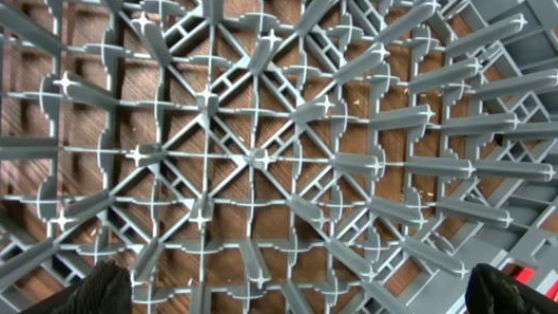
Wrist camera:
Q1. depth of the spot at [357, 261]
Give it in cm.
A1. About 24.5 centimetres.

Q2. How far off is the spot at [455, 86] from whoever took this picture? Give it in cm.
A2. About 31.1 centimetres.

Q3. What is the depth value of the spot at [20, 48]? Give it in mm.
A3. About 271 millimetres.

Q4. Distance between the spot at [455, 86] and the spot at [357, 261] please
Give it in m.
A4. About 0.190 metres.

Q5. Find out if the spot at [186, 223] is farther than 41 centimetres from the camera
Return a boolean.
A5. False

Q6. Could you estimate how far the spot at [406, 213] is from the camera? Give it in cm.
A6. About 24.3 centimetres.

